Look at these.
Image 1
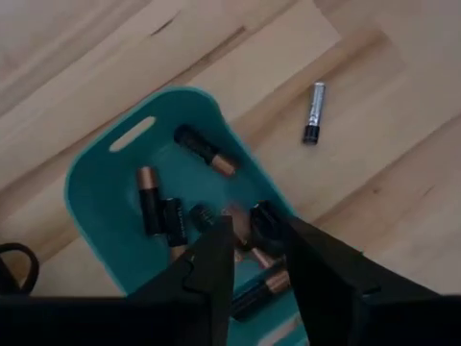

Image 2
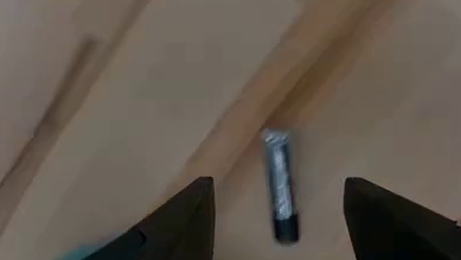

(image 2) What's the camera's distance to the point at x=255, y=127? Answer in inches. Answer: The z-distance from the camera to the point at x=255, y=127 is 5.3 inches.
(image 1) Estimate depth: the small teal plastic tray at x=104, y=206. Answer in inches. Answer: The small teal plastic tray at x=104, y=206 appears at a camera distance of 7.8 inches.
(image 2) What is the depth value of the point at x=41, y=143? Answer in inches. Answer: Relative to the camera, the point at x=41, y=143 sits at a depth of 5.8 inches.
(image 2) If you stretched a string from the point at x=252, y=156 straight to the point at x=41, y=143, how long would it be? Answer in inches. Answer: The vector from the point at x=252, y=156 to the point at x=41, y=143 has a length of 3.2 inches.
